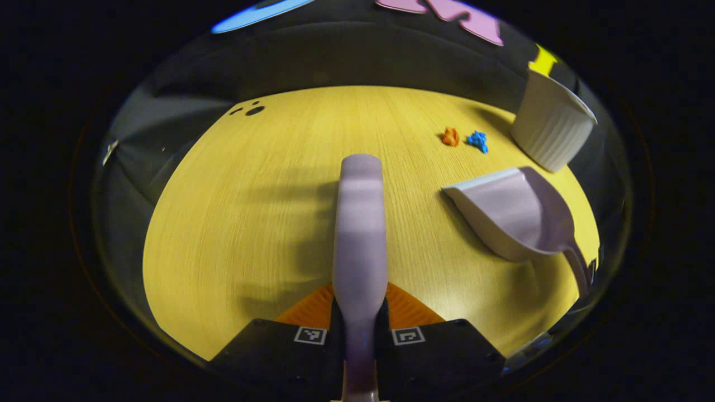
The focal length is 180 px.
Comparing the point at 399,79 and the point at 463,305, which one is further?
the point at 399,79

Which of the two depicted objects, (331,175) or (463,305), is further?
(331,175)

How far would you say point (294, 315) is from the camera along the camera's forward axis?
8.3 cm

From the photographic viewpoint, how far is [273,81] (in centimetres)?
35.8

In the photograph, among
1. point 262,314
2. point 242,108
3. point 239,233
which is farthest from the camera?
point 242,108

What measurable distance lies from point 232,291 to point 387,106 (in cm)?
44.6

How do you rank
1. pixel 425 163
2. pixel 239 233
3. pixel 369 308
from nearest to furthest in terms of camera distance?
pixel 369 308, pixel 239 233, pixel 425 163

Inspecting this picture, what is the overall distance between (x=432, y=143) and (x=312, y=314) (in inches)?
11.73

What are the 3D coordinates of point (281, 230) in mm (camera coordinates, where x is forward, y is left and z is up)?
(176, 80, -32)

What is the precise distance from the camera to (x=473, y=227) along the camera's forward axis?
171 mm

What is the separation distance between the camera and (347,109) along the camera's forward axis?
12.58 inches

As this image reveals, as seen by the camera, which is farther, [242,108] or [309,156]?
[242,108]

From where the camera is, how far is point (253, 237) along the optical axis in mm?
171

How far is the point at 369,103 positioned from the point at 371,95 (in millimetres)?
61

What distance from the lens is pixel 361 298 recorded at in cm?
9.6

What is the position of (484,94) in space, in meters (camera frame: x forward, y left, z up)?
(0.364, -0.419, 0.411)

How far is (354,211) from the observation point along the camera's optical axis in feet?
0.409

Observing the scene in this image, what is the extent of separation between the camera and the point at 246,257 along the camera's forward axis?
6.19 inches

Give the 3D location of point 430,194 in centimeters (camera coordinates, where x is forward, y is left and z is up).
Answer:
(20.5, -9.0, 1.4)

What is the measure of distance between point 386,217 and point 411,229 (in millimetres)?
30

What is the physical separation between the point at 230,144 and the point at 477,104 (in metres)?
0.710

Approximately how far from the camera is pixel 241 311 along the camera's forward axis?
0.122 metres

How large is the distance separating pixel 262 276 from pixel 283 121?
313 millimetres
